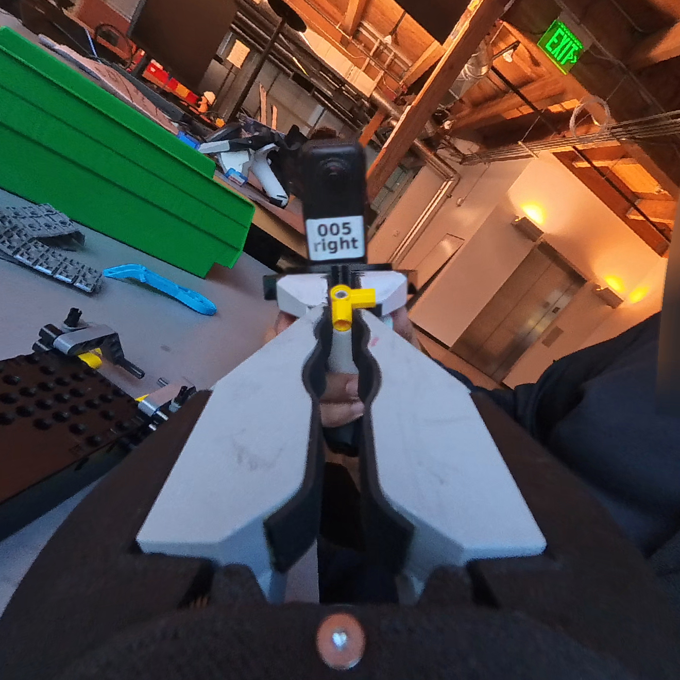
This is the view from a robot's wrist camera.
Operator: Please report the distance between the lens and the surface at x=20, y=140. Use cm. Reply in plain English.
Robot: It's roughly 34.4 centimeters from the lens.
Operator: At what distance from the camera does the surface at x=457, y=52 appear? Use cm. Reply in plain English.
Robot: Approximately 346.2 centimeters.
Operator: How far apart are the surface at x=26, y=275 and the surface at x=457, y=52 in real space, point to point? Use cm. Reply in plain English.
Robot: Looks like 409.4 centimeters.
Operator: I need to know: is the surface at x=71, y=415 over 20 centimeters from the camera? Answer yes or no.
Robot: No
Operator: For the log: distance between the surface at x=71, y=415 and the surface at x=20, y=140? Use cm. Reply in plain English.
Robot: I'd say 30.3 centimeters.
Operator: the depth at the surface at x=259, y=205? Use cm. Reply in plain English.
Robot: Depth: 70.3 centimeters.
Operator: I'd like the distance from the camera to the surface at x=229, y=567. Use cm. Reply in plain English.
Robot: It's 6.0 centimeters away.
